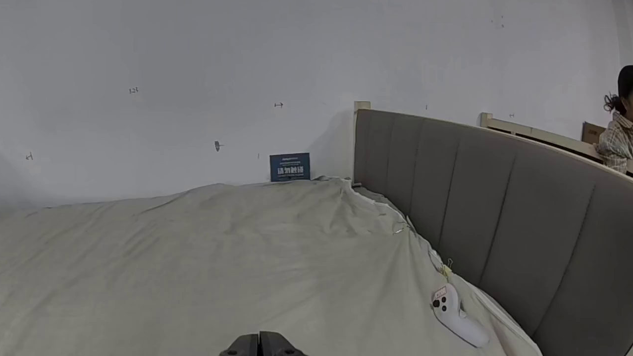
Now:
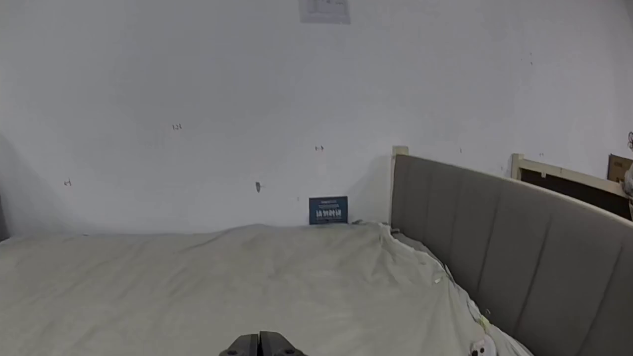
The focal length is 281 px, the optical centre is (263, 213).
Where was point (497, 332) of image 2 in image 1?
[460, 281]
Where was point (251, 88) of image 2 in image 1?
[207, 46]
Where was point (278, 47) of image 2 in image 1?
[235, 5]
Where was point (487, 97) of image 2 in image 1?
[454, 55]
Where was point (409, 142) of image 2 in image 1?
[371, 98]
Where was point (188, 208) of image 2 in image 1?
[149, 172]
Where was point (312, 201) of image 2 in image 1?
[274, 158]
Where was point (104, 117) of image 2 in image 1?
[62, 86]
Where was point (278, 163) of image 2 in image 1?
[236, 122]
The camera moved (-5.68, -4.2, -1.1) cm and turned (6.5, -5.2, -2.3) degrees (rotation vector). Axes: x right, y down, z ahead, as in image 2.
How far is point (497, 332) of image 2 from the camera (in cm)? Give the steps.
Same point in image 1: (460, 281)
Lens distortion: too large to triangulate
Depth by eye ≈ 39.8 cm
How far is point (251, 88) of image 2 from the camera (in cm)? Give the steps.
Same point in image 1: (207, 46)
Lens distortion: too large to triangulate
Depth by eye ≈ 110.4 cm
